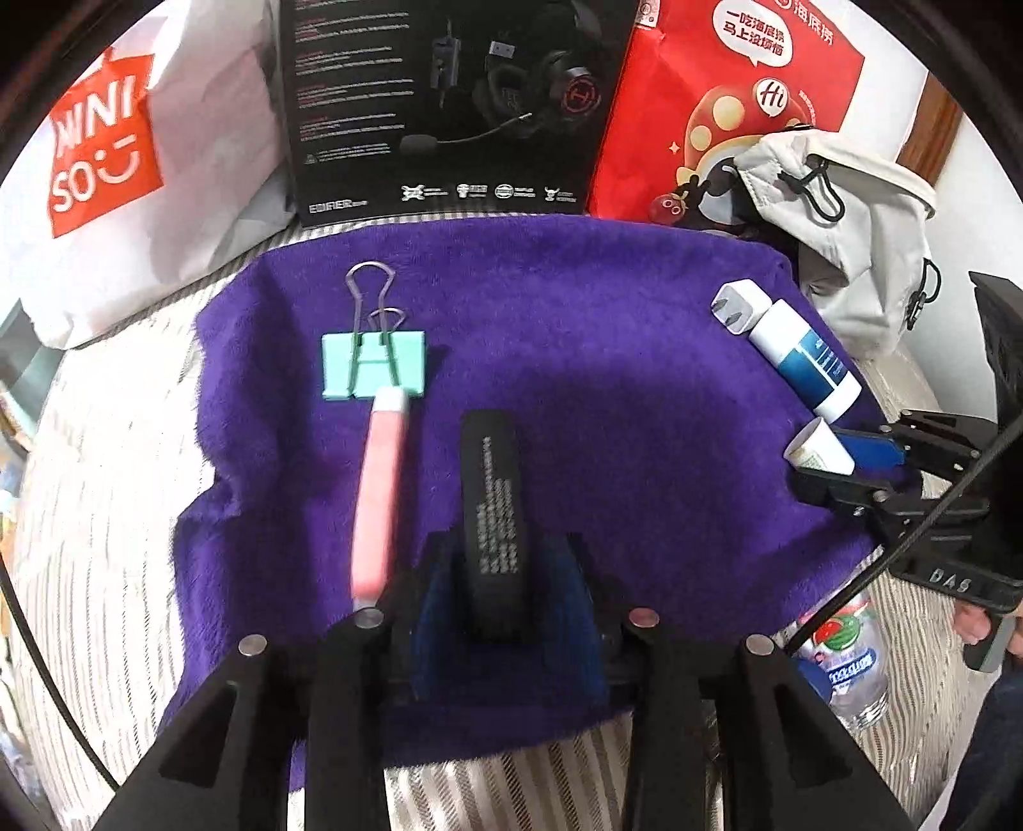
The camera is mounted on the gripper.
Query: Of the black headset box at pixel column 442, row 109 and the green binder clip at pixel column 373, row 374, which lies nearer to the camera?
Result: The green binder clip
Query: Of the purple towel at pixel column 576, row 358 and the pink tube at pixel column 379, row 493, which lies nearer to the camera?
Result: The pink tube
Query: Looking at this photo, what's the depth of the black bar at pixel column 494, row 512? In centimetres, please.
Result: 12.6 centimetres
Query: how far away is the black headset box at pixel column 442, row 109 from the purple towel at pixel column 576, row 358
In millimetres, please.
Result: 178 millimetres
